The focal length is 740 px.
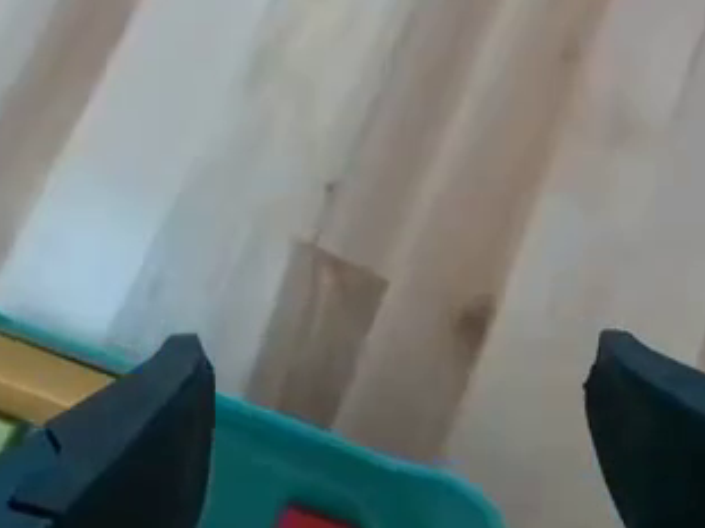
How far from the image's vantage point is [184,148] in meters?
0.28

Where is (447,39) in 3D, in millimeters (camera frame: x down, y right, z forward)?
(-93, 39, 301)

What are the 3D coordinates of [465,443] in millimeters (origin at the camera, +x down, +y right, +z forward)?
(68, 43, 283)

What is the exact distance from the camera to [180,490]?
8.8 centimetres

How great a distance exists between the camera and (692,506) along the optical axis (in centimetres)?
8.1

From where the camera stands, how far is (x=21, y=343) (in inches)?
9.00

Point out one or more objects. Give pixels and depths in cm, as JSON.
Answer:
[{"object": "orange block", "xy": [35, 377], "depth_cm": 22.6}]

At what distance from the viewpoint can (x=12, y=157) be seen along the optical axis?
26.3cm

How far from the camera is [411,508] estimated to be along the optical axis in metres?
0.25

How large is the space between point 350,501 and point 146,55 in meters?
0.18

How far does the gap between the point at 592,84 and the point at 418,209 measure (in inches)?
3.78

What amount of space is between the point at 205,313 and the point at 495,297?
0.370 ft

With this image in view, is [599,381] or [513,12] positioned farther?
[513,12]

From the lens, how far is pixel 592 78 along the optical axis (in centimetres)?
31.2

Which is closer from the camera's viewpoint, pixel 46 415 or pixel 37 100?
pixel 46 415

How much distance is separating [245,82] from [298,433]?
138 millimetres

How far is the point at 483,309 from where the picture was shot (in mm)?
291
